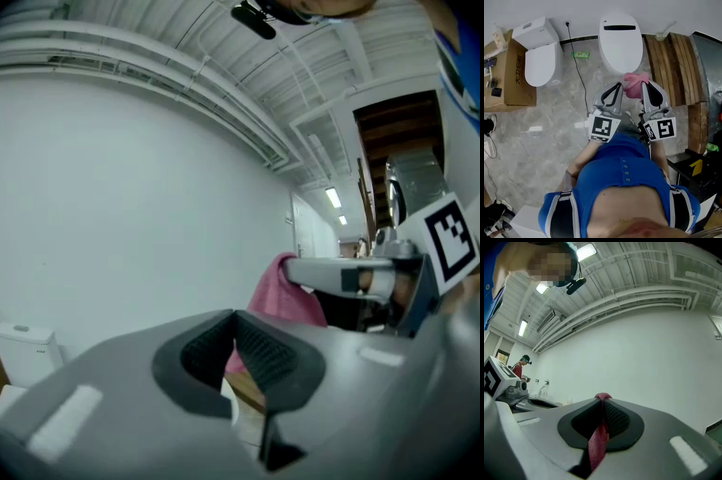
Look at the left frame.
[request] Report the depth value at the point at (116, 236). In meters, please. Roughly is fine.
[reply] 0.7
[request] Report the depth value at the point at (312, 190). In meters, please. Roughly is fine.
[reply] 3.0
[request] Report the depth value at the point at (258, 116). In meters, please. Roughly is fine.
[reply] 1.2
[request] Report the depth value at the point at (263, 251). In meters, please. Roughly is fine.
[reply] 1.7
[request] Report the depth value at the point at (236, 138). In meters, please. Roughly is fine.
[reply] 1.6
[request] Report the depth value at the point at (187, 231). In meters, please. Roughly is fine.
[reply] 1.0
